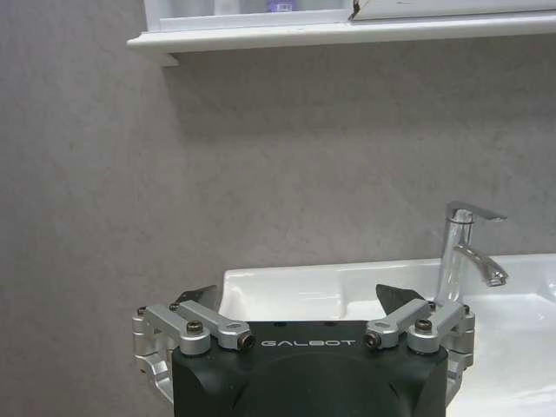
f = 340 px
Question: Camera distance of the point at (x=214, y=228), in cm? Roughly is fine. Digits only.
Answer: 62

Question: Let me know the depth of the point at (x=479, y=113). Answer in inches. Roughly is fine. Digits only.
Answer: 23

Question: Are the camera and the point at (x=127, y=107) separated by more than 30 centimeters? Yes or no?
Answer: yes

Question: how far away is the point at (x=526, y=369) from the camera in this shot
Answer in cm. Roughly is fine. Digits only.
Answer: 53

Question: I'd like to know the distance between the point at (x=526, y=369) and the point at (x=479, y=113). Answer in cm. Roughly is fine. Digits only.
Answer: 42

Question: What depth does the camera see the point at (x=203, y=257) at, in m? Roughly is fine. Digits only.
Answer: 0.63

